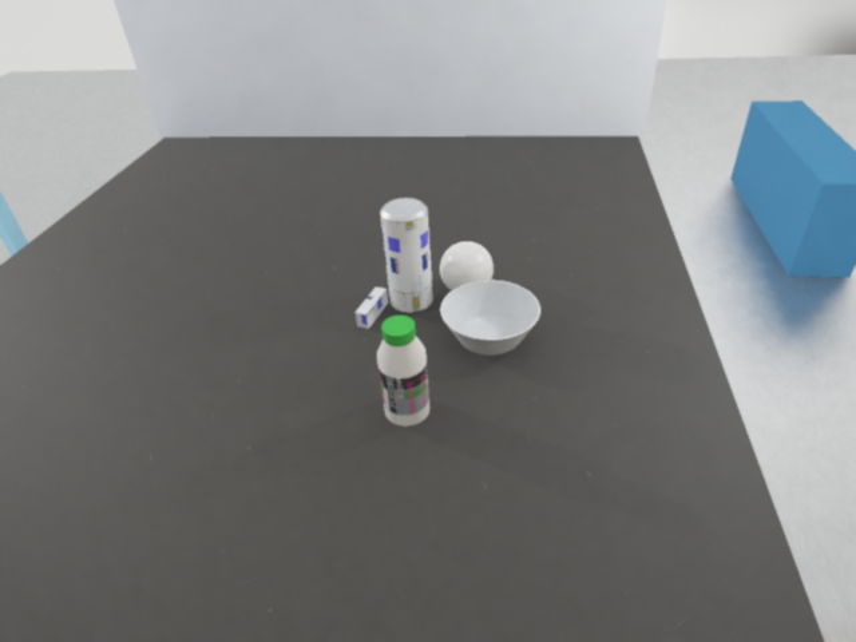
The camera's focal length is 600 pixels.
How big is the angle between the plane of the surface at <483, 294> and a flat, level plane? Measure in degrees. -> approximately 63 degrees
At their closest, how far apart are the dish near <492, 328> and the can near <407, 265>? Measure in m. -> approximately 0.03m
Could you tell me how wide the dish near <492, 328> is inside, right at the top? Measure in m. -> approximately 0.11m
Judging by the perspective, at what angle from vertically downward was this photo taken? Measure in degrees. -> approximately 52 degrees
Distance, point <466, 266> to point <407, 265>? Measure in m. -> approximately 0.07m
